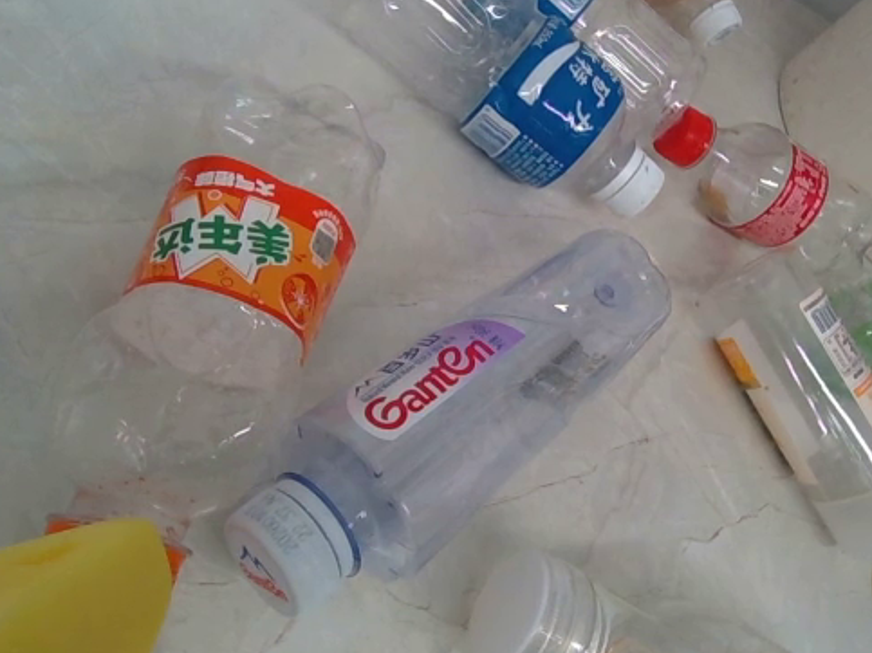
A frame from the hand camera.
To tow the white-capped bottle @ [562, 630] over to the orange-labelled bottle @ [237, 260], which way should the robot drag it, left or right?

Left

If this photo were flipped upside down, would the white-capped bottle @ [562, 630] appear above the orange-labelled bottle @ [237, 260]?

Yes

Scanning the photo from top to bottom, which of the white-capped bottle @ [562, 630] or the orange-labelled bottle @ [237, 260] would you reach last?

The white-capped bottle

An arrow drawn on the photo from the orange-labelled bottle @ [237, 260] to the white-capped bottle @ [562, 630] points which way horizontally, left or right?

Right

